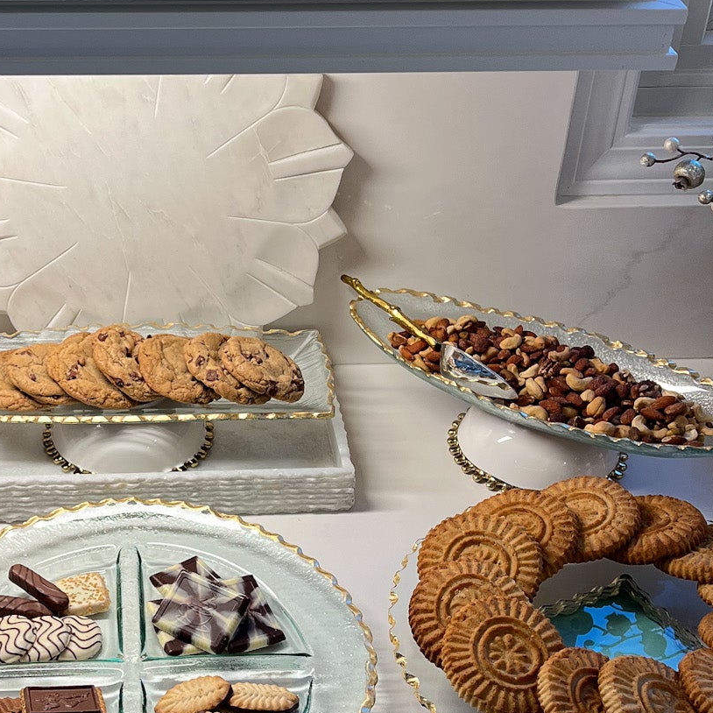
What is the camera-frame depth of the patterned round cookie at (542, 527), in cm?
110.0
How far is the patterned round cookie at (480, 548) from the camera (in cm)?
108.3
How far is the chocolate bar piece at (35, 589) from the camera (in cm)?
110.4
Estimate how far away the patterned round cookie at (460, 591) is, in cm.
103.5
